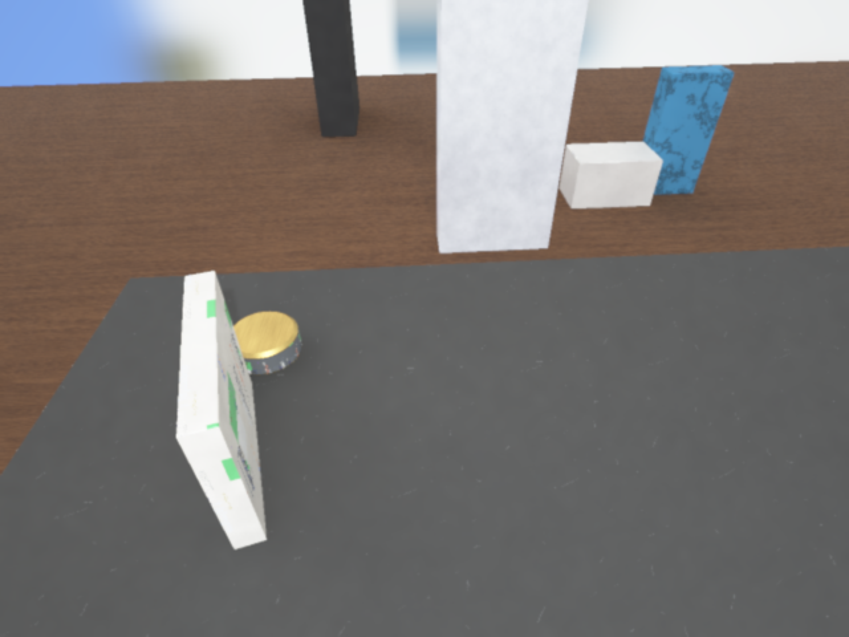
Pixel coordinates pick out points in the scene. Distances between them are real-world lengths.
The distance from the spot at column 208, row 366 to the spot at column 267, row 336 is 21.7cm.
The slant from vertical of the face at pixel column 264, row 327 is 90 degrees.
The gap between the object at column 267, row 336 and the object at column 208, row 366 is 1.0cm.
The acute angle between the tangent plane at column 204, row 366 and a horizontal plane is 0 degrees.
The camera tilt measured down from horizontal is 40 degrees.
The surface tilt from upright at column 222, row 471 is 0 degrees.
